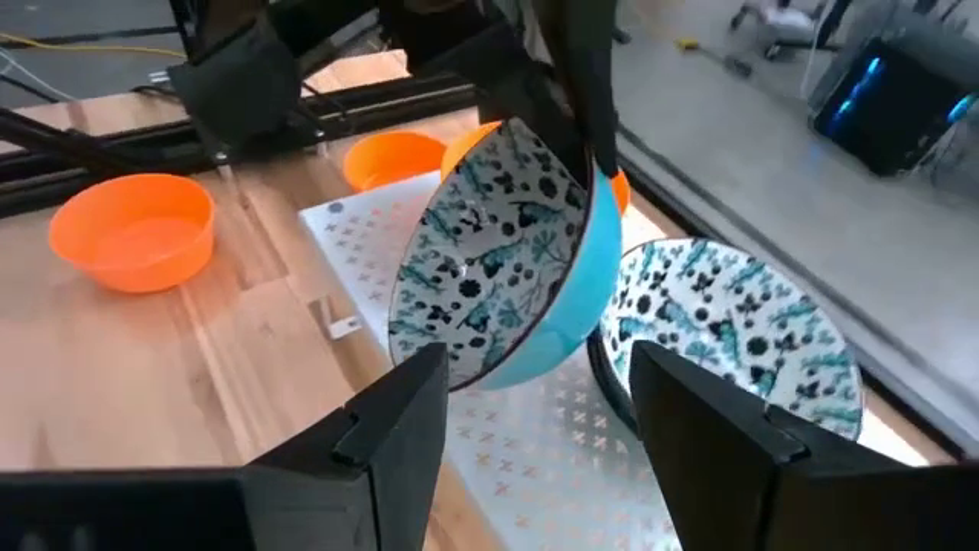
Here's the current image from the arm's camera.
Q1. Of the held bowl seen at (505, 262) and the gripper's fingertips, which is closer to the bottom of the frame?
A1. the gripper's fingertips

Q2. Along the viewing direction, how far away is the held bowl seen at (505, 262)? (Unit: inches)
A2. 9.2

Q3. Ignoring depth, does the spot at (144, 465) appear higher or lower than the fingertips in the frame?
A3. lower

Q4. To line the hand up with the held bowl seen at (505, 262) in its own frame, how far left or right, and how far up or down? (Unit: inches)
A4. left by 0.3, then down by 0.8

